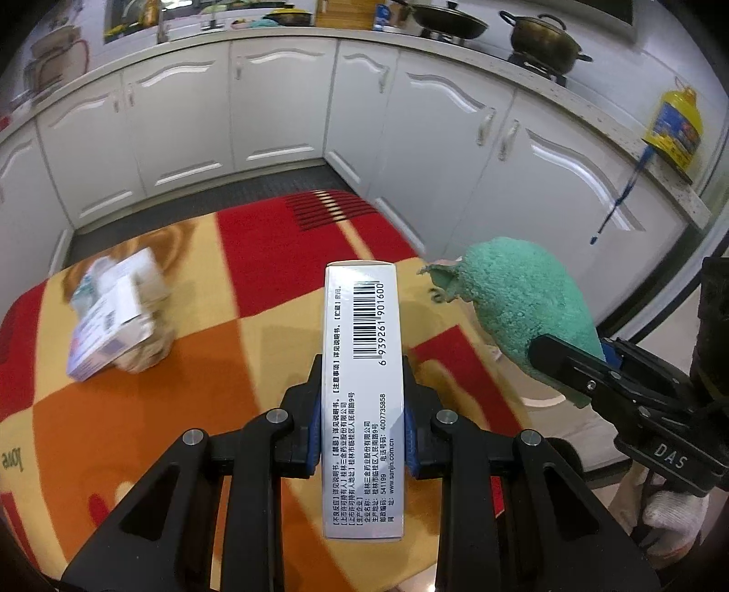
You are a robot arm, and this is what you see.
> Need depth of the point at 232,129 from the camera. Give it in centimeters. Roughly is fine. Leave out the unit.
97
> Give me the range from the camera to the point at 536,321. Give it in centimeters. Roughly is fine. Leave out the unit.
12
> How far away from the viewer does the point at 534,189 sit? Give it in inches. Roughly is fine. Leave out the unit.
19
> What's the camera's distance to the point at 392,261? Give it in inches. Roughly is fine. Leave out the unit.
11
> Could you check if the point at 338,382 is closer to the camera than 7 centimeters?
no
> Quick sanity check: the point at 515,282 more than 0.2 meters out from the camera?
no
